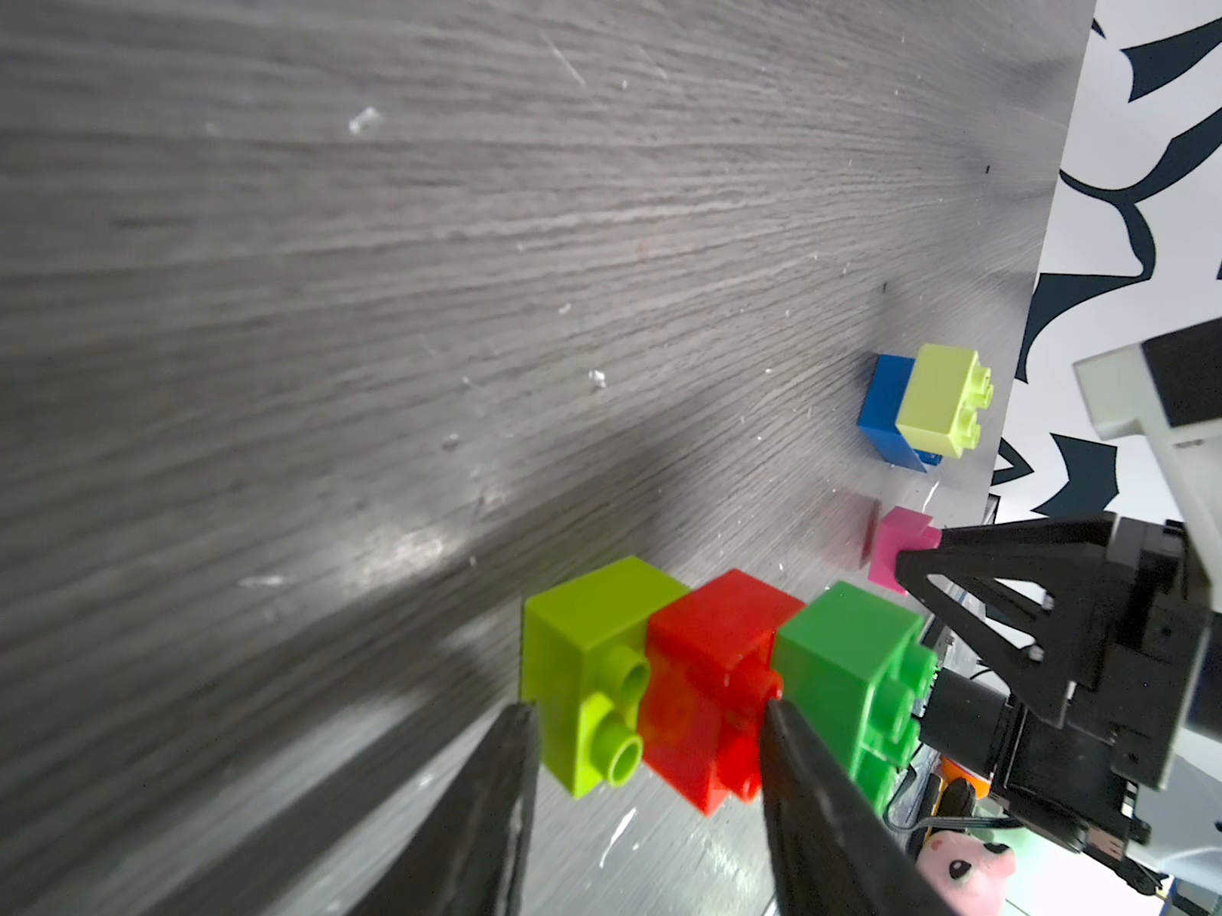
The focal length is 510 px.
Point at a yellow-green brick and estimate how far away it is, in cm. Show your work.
Pixel: (950, 388)
Opposite edges: (906, 387), (977, 409)
Span in pixels = √((977 − 906)² + (409 − 387)²) = 74 px
True span ≈ 2.7 cm
Depth = focal length × true span ÷ span in pixels = 510 × 2.7 ÷ 74 = 18.6 cm
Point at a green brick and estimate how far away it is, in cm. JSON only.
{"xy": [852, 663], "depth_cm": 9.1}
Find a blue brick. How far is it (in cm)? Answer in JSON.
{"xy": [894, 369], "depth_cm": 21.3}
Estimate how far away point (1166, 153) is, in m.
0.471
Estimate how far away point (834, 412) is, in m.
0.194
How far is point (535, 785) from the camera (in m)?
0.095
